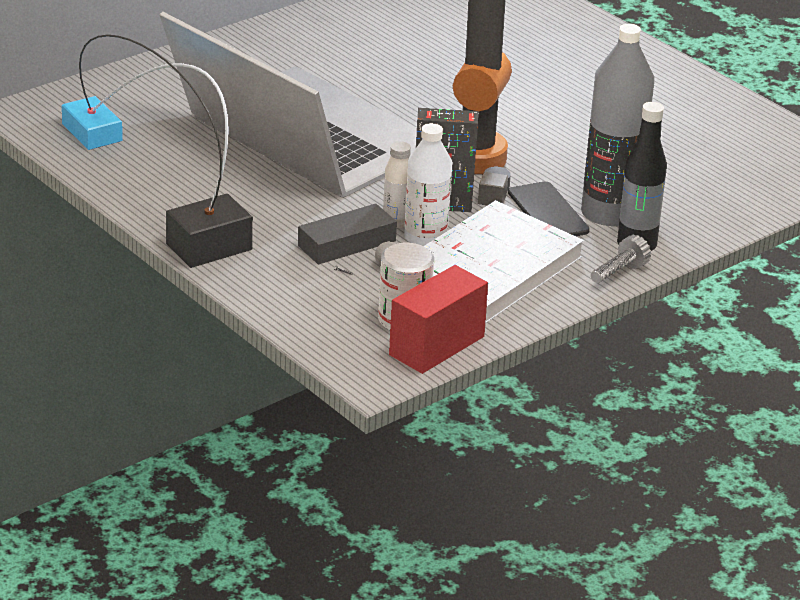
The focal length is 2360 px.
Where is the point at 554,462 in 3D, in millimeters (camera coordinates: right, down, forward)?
(293, 308, 4475)

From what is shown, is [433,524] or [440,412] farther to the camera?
[440,412]

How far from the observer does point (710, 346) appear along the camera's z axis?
15.816 ft

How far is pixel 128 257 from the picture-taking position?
13.632ft

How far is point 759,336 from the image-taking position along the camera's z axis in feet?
15.942

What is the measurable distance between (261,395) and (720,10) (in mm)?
2101

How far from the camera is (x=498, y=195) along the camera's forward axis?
358.4 cm

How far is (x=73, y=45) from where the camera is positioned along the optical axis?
3.852 metres

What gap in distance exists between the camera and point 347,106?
3.811 metres

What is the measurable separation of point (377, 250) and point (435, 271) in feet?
0.317

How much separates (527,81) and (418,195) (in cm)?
56.0

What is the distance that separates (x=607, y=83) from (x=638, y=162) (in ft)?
0.409

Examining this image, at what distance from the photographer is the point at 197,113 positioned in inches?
148.22

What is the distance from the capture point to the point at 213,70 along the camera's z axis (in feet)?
11.886

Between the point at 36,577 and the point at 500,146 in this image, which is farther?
the point at 36,577

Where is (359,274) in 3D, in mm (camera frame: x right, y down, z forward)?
(-59, -37, 3425)

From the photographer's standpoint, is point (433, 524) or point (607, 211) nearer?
point (607, 211)
